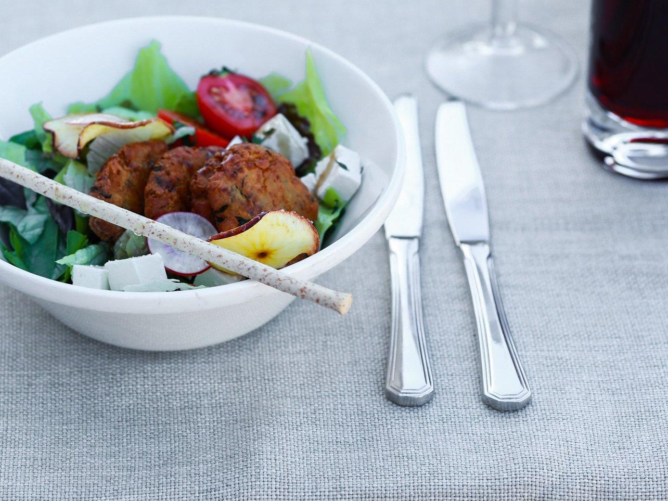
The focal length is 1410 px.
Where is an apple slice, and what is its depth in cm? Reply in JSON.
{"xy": [101, 127], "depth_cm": 58.1}
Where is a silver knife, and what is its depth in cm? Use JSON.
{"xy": [408, 275], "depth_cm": 58.4}
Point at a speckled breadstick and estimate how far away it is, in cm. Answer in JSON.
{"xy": [88, 204], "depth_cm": 52.6}
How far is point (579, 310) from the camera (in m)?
0.576
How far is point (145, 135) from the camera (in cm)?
58.9
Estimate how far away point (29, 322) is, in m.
0.586
